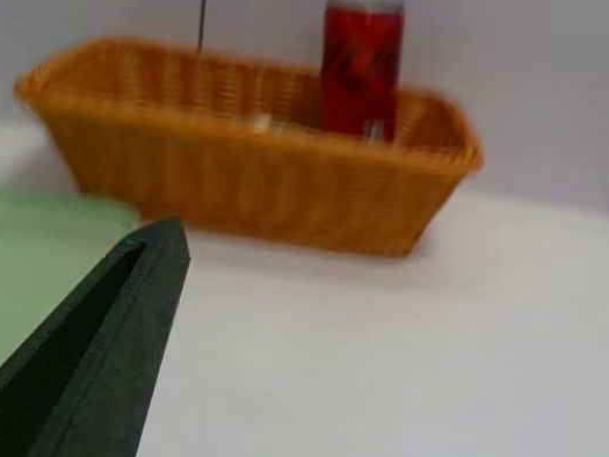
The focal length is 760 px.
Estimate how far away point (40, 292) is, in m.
0.40
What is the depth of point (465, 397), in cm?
39.5
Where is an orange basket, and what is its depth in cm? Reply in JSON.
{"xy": [270, 193], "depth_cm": 47.9}
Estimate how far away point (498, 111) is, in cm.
65.1
